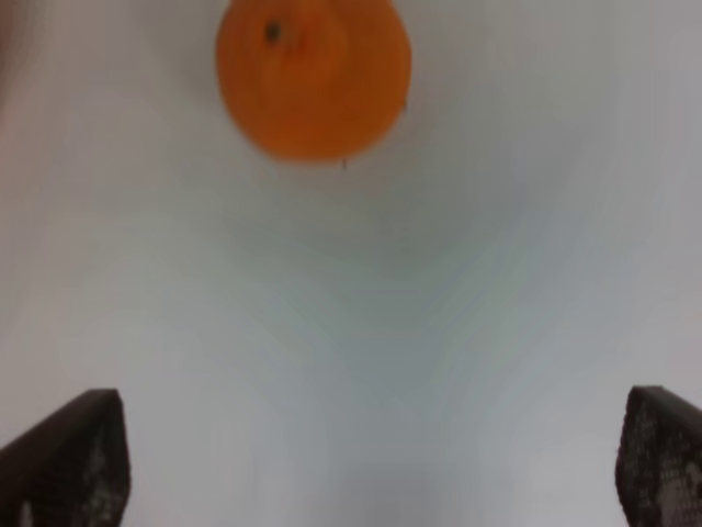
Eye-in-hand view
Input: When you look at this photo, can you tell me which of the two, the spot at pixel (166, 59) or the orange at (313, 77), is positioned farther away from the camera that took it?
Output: the spot at pixel (166, 59)
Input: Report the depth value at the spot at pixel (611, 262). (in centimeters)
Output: ~32.5 centimeters
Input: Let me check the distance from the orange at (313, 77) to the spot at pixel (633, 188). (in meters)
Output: ~0.167 meters
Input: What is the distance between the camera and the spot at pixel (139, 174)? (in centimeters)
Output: ~33.4 centimeters
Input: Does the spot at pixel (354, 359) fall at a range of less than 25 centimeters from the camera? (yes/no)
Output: no
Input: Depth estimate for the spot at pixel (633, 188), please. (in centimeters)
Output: ~32.4 centimeters
